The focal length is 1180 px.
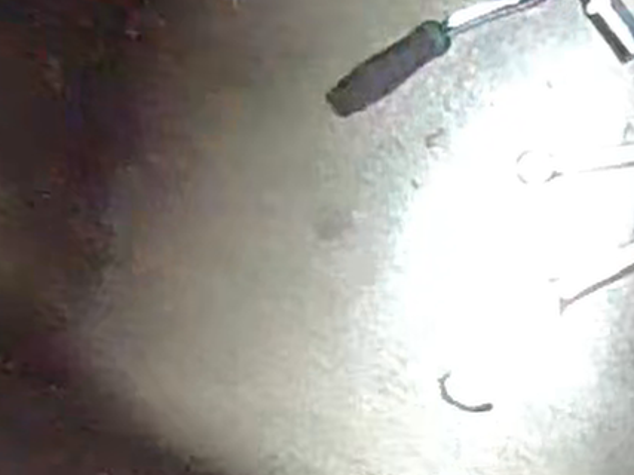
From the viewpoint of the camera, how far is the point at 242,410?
65.9cm

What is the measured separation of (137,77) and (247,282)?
12.3 centimetres

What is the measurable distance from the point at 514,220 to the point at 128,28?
228 mm

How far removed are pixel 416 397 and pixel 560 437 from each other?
0.080 m

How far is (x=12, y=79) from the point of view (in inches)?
25.95

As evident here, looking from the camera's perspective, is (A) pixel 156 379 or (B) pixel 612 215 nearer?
(B) pixel 612 215

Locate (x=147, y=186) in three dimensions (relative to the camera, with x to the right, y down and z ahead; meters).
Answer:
(-0.091, -0.027, 0.668)

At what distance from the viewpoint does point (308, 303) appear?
25.44 inches

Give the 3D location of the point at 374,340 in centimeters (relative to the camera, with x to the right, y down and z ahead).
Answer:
(3.1, 5.6, 63.4)

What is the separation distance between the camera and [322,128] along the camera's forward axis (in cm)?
63.7

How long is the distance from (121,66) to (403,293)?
193 mm

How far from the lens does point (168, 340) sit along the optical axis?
26.42 inches

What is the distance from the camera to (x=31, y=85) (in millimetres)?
661

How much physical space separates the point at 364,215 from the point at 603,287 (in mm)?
133

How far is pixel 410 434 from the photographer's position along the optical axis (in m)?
0.626

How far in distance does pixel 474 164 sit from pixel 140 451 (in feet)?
0.860

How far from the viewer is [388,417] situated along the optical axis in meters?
0.631

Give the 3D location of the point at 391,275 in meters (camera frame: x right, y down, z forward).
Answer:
(0.040, 0.020, 0.631)

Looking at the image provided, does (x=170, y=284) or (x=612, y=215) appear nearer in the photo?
(x=612, y=215)

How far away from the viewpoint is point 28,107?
2.176ft
